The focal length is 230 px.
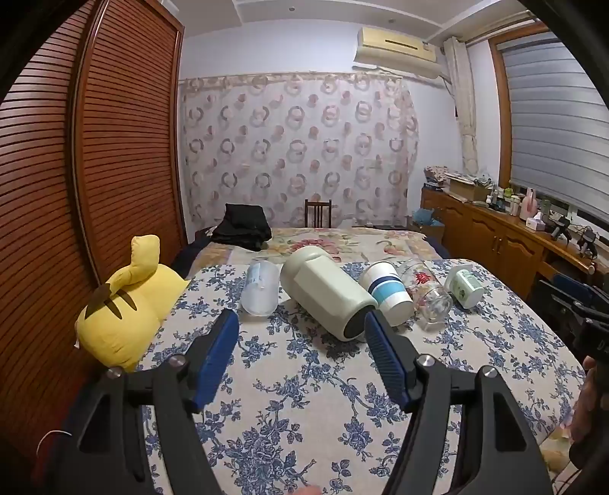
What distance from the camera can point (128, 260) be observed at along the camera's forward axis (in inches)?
28.71

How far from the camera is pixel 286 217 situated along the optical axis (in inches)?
85.77

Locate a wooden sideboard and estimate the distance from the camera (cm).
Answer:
(495, 232), 116.3 cm

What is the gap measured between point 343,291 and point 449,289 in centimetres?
23.9

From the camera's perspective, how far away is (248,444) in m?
0.157

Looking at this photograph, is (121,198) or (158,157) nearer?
(121,198)

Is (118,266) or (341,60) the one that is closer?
(118,266)

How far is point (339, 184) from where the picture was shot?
208.6 centimetres

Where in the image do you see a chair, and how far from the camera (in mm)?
[318, 213], 2180 mm

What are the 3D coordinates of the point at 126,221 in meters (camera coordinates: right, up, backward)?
(-0.687, 0.124, -0.713)

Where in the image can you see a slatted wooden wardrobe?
(95, 152)

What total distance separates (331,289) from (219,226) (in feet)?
3.690

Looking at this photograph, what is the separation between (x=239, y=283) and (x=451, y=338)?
1.215 ft

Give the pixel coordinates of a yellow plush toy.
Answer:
(129, 301)

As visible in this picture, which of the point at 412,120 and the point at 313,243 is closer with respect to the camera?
the point at 313,243

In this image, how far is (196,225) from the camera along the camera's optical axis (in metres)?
2.170

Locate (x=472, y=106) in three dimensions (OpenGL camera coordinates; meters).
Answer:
(1.570, 1.360, -1.408)

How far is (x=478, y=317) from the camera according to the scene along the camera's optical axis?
0.995 feet

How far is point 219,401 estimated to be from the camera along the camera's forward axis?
20.0 cm

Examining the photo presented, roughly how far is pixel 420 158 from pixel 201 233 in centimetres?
207.6

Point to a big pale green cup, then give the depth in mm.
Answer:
(327, 295), 282 mm

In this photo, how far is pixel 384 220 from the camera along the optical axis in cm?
219.7

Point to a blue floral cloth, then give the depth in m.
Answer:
(304, 381), 0.233 m
